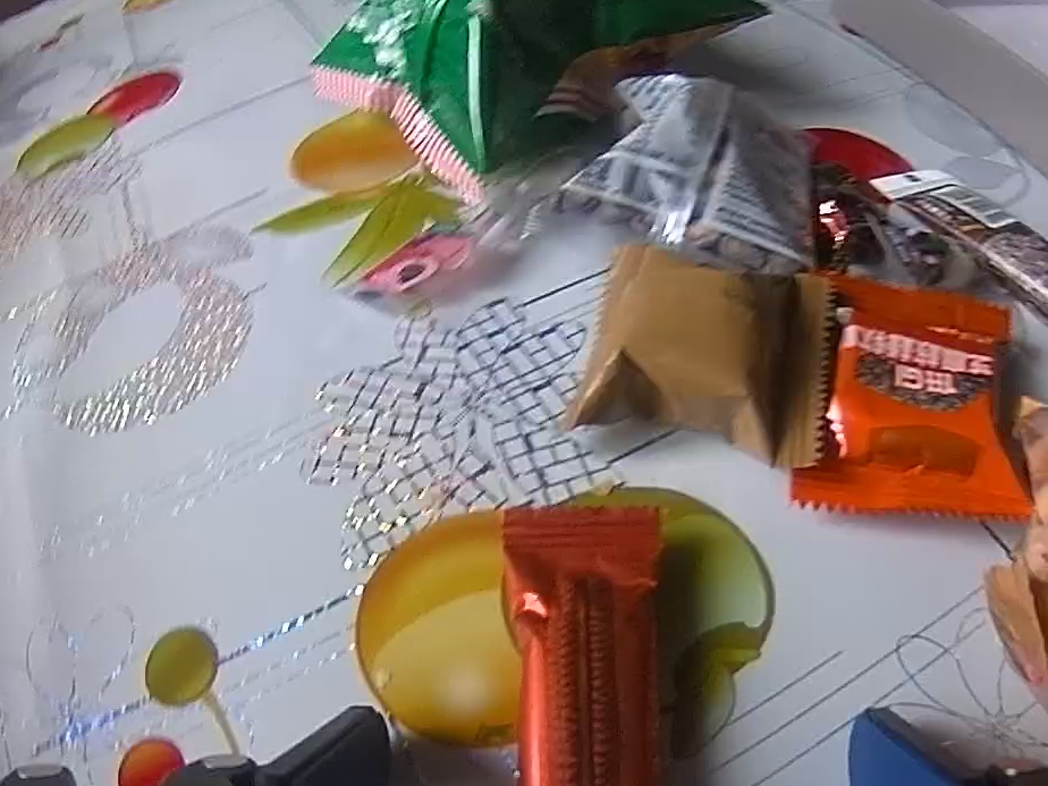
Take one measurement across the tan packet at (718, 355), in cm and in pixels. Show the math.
Real span ≈ 5.5 cm
Opposite edges: (597, 332), (826, 377)
Apparent span = √((826 - 597)² + (377 - 332)²) = 233 px
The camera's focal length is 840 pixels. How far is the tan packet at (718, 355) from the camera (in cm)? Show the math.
Depth = focal length × real span / apparent span = 840 × 5.5 / 233 = 19.8 cm
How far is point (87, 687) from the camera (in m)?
0.17
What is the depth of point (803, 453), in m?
0.18
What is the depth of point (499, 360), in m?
0.22
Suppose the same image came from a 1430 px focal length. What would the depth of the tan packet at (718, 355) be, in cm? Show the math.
Depth = focal length × real span / apparent span = 1430 × 5.5 / 233 = 33.8 cm
